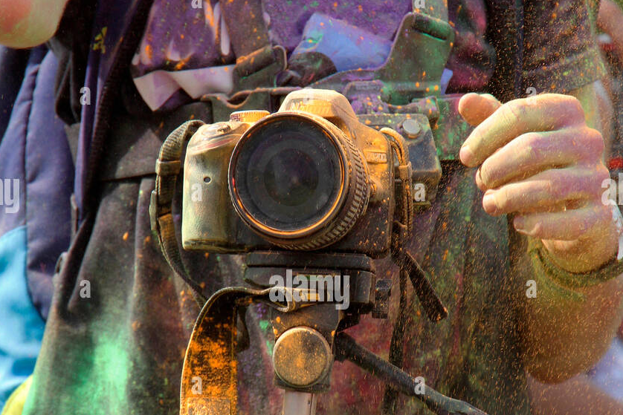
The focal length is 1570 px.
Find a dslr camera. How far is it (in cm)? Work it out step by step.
Location: (297, 179)
Edge pixels: (184, 187), (438, 171)
Size in pixels = sqrt((438 - 184)**2 + (187 - 171)**2) = 255 px
Physical size ~ 13.2 cm
Depth = focal length * physical size / size in pixels = 1570 * 13.2 / 255 = 81.3 cm
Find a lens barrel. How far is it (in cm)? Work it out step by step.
Location: (297, 181)
Edge pixels: (238, 142), (357, 219)
Size in pixels = sqrt((357 - 238)**2 + (219 - 142)**2) = 142 px
Physical size ~ 7.3 cm
Depth = focal length * physical size / size in pixels = 1570 * 7.3 / 142 = 80.7 cm
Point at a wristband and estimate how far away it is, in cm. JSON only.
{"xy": [586, 275], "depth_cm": 96.0}
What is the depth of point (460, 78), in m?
1.008
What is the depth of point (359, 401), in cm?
98.0
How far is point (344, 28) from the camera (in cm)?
98.4
